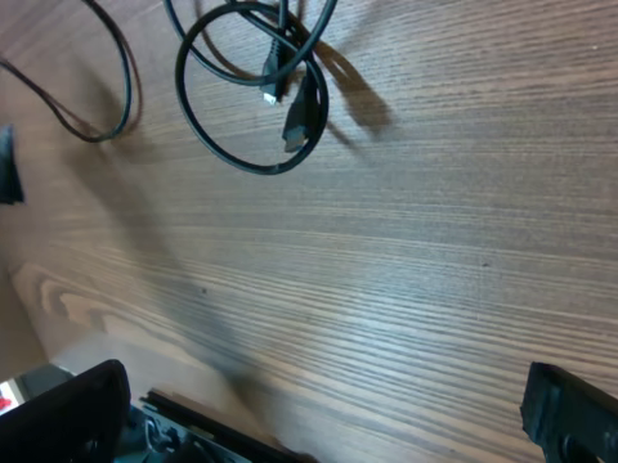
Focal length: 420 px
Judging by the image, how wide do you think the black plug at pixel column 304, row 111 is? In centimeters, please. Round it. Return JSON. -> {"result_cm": 2}
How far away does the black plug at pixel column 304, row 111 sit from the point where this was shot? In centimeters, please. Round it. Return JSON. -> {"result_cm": 24}
